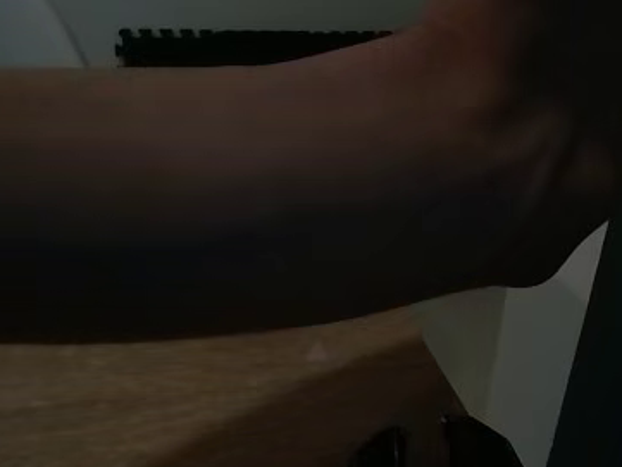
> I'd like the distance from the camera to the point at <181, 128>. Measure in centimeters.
12.9
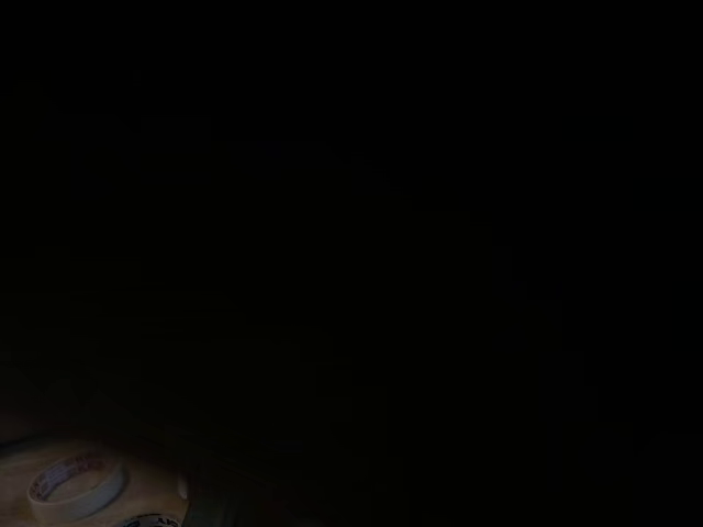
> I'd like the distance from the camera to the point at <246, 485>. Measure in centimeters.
7.1
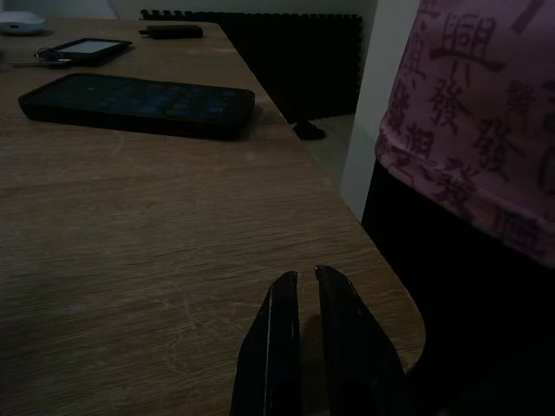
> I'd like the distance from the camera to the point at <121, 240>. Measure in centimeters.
15.2
